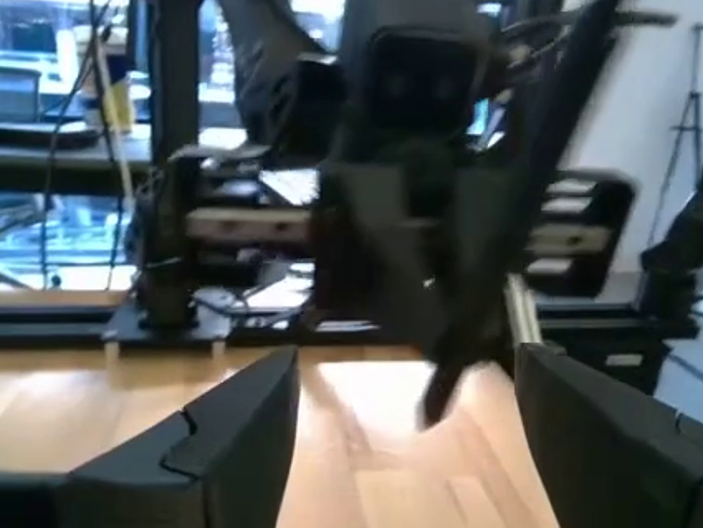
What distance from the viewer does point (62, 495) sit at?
3.5 cm

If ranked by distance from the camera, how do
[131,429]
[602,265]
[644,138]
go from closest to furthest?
[602,265] → [131,429] → [644,138]

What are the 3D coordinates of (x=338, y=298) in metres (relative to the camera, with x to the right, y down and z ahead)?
(-0.005, 0.013, 0.206)

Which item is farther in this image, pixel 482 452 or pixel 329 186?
pixel 482 452

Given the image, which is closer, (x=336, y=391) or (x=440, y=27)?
(x=440, y=27)

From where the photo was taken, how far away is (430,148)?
22.2 cm

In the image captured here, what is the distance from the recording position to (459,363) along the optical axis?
0.510 ft

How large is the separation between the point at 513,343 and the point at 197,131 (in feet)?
1.295

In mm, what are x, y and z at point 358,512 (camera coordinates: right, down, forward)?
(5, 174, 370)

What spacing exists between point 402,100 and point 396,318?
89 mm

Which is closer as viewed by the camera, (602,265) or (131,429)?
(602,265)

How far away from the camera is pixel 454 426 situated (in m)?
0.479

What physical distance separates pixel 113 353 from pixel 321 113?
37.8 centimetres

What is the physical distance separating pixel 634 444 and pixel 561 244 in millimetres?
167

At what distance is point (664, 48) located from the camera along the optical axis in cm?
309.8

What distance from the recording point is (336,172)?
20.2cm

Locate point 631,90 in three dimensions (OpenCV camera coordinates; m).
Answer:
(1.642, -1.019, 3.157)

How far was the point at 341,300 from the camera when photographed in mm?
206

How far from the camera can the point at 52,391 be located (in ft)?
1.595

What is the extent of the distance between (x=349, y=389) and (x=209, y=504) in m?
0.477

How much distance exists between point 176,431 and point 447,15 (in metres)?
0.189

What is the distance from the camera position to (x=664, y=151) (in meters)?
3.318

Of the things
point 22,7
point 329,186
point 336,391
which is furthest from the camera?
point 22,7
